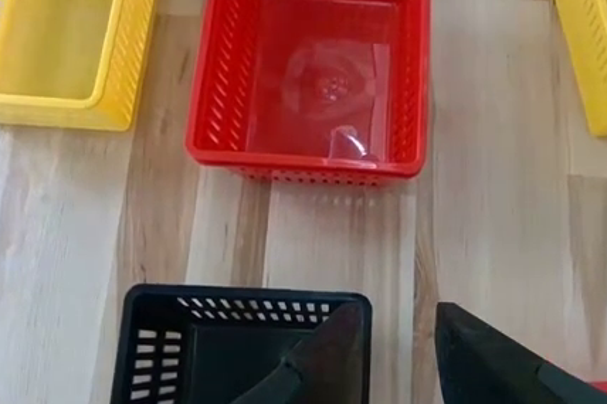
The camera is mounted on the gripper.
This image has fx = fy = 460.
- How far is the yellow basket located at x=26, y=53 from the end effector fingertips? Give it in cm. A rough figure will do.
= 33
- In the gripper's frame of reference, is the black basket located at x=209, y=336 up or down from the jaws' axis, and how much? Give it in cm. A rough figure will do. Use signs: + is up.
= -8
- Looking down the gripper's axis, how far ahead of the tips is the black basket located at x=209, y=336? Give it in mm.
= 130
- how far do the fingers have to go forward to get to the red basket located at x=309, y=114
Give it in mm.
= 205
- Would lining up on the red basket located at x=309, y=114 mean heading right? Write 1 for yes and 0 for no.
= 0
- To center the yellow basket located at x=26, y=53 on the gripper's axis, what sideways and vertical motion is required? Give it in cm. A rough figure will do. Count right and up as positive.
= [-23, 7]
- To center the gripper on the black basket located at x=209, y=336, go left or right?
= left
